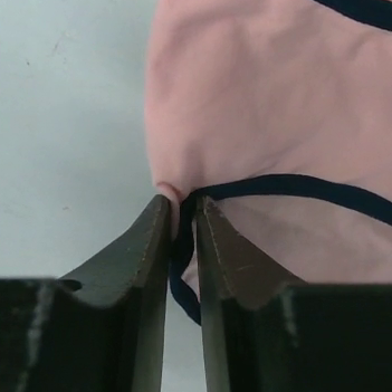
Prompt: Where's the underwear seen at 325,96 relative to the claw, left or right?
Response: right

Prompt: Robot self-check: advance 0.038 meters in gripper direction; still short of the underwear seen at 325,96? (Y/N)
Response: N

